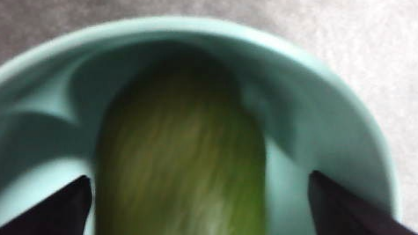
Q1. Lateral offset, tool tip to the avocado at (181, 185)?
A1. 0.6 cm to the left.

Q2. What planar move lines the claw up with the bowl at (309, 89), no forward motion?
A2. 3.3 cm to the right / 2.7 cm up.

